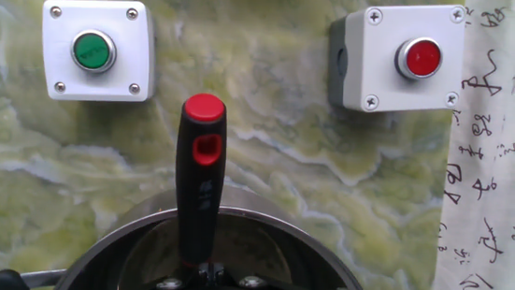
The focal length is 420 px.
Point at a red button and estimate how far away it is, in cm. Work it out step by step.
Position in the image: (424, 55)
Edges: (423, 40), (423, 76)
Apparent span = 76 - 40 = 36 px
Actual span ~ 2.4 cm
Distance = focal length * actual span / apparent span = 420 * 2.4 / 36 = 28.0 cm
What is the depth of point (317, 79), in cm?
38.6
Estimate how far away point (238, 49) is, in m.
0.377
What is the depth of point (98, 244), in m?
0.272
